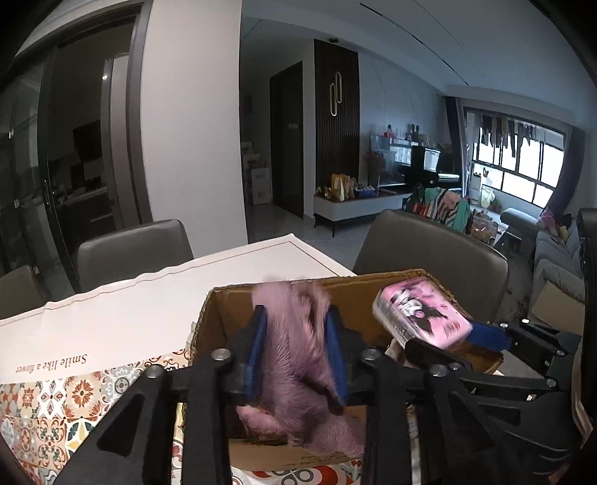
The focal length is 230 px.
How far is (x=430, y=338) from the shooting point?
122 mm

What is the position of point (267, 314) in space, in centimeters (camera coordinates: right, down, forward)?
(-1.4, 3.0, 11.3)

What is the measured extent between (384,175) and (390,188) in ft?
0.68

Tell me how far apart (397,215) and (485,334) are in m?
0.43

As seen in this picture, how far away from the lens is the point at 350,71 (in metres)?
2.08

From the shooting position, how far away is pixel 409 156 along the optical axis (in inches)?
119.06

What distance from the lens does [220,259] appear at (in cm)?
56.9

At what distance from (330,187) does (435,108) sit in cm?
301.5

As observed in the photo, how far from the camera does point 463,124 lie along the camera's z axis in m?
3.05

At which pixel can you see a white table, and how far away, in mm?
[131,310], 381 mm

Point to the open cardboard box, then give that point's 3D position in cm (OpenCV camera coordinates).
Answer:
(220,321), at (-7.6, 6.9, 21.9)

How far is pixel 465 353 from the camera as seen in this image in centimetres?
14.8

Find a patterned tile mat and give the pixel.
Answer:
[56, 403]

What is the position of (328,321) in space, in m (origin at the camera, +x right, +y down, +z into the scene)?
(0.016, 0.032, 0.106)

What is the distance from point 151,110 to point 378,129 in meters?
2.75

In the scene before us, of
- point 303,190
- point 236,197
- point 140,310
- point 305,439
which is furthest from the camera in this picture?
point 303,190

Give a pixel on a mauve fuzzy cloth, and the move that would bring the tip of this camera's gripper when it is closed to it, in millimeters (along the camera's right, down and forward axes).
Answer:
(299, 358), offset (2, 14, -32)

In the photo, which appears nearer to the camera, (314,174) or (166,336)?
(166,336)

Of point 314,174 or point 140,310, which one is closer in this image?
point 140,310

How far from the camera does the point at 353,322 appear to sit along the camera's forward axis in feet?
0.81

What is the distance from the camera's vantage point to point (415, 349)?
0.12 m
